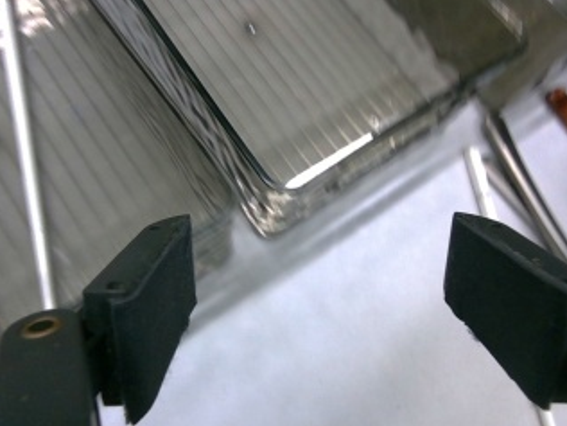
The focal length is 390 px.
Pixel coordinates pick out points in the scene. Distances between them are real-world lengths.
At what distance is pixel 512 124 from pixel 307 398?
22.3 cm

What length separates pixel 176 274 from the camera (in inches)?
3.34

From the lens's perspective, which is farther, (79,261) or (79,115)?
(79,115)

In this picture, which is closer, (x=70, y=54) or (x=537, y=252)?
(x=537, y=252)

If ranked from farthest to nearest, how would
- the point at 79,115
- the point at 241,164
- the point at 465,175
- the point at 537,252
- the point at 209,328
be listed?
1. the point at 465,175
2. the point at 79,115
3. the point at 209,328
4. the point at 241,164
5. the point at 537,252

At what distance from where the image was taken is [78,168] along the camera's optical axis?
216mm

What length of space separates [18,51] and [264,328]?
21.9cm

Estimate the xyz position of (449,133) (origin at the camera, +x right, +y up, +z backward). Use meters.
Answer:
(0.110, 0.053, -0.256)

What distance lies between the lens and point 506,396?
206 mm

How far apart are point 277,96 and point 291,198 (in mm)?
118

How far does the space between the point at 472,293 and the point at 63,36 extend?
26.9cm

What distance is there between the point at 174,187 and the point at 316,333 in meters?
0.111

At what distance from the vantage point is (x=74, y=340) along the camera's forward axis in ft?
0.198

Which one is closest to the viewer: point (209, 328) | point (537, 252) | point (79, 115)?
point (537, 252)

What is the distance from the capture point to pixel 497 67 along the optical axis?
0.181 meters

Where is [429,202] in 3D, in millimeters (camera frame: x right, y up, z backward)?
(90, 7, -238)

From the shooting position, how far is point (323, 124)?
0.245m

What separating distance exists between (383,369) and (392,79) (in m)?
0.184

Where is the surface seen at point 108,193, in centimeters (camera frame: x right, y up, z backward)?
(-9.5, 1.1, -21.4)

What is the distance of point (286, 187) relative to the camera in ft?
0.479

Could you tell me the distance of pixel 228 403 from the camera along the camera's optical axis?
189 mm

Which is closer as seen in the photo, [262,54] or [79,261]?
[79,261]

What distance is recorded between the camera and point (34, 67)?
0.233m
